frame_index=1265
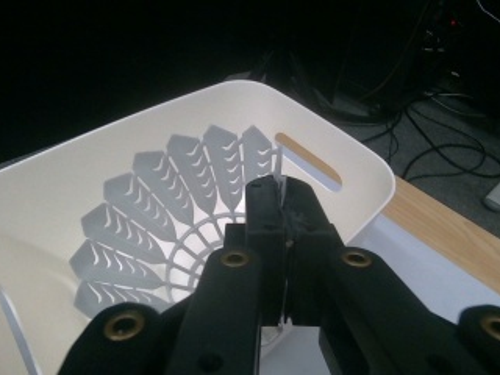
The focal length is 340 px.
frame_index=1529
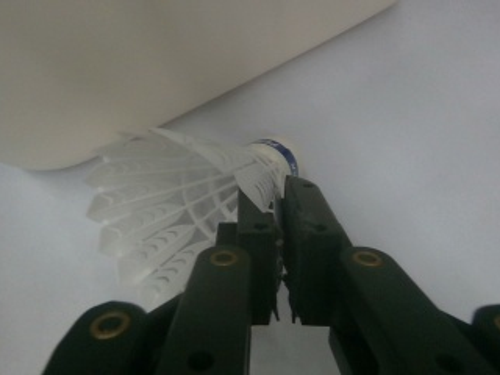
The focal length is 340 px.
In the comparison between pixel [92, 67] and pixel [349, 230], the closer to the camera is pixel [92, 67].
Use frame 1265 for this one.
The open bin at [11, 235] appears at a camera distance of 0.247 m.
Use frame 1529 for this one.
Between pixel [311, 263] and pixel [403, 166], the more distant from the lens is pixel [403, 166].
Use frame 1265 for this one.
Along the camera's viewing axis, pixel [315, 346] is 0.302 m out.
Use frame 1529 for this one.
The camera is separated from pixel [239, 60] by 0.141 m.
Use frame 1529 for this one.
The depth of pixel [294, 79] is 0.180 m.
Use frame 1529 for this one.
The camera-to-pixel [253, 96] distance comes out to 0.173 m.
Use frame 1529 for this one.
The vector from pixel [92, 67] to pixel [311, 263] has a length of 0.082 m.
